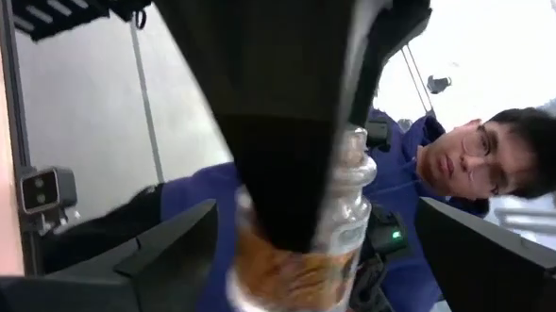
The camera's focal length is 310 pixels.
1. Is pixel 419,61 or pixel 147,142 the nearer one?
pixel 147,142
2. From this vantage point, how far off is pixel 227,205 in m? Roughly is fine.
0.7
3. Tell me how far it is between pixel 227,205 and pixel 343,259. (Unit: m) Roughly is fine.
0.7
